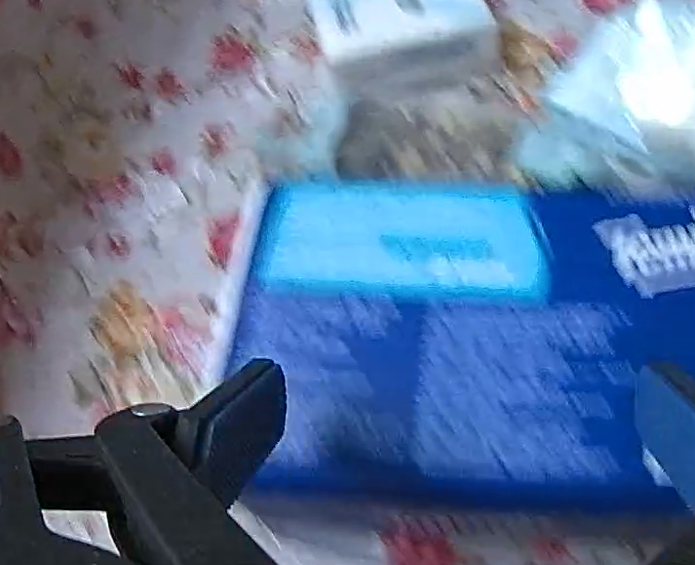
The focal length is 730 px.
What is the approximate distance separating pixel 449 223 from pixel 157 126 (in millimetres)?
172

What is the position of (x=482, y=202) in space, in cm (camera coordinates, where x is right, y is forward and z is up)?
(3.6, 19.2, 2.1)

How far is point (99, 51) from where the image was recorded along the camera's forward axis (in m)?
0.303

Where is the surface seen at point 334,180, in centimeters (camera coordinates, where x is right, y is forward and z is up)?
(-0.4, 22.5, 3.2)

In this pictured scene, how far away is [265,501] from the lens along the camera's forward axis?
179 mm

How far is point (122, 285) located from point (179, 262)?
0.025m

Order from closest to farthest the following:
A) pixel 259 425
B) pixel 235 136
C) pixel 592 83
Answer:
pixel 259 425
pixel 592 83
pixel 235 136

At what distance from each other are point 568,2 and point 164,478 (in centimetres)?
30.1

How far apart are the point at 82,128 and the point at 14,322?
0.089 metres

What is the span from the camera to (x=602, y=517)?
158mm

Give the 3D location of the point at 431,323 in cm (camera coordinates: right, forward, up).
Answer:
(2.0, 17.8, -1.0)

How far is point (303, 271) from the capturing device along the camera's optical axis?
0.192 metres

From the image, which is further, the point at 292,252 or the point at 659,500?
the point at 292,252

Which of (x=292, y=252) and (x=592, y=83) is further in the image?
(x=592, y=83)

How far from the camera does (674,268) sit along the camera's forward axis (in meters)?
0.171

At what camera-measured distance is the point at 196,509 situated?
7.7 cm

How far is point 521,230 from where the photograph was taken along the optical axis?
0.186 meters

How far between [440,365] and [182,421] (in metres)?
0.081

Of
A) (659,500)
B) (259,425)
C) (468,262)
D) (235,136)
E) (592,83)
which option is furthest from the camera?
(235,136)

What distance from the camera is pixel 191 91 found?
318mm

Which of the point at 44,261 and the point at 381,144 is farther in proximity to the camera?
the point at 44,261

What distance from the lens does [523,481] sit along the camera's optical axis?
15.6cm

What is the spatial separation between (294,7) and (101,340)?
0.189 m
